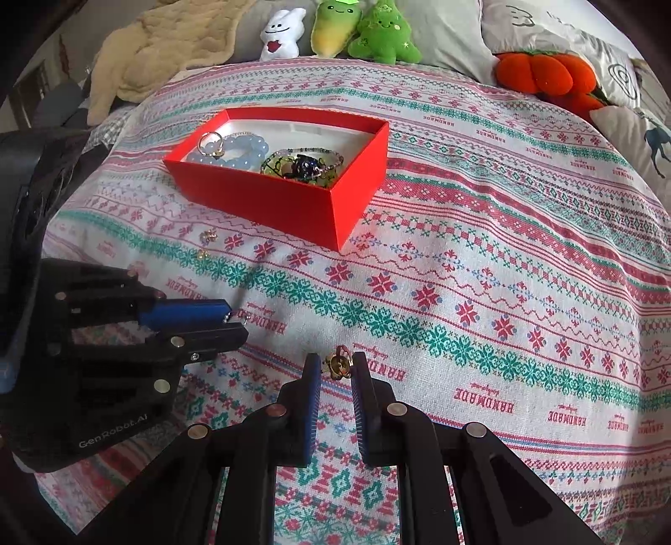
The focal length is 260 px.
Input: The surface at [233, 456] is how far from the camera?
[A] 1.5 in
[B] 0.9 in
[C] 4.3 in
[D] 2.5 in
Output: [D] 2.5 in
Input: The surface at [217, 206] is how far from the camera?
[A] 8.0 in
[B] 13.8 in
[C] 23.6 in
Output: [A] 8.0 in
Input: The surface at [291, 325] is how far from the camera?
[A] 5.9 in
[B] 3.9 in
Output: [A] 5.9 in
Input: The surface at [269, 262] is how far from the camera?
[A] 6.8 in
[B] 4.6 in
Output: [A] 6.8 in
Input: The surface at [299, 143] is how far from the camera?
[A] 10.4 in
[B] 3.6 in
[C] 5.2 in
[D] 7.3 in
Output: [D] 7.3 in
